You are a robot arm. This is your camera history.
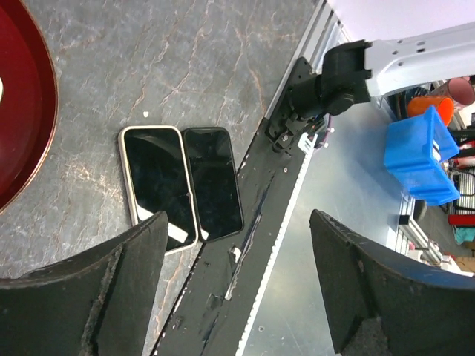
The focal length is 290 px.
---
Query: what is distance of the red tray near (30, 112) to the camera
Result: 26.9 centimetres.
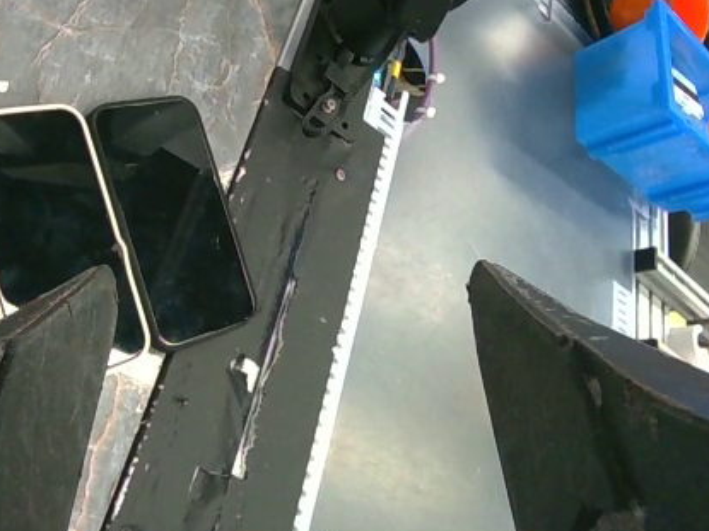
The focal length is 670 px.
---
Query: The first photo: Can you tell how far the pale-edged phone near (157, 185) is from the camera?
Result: 33.6 centimetres.
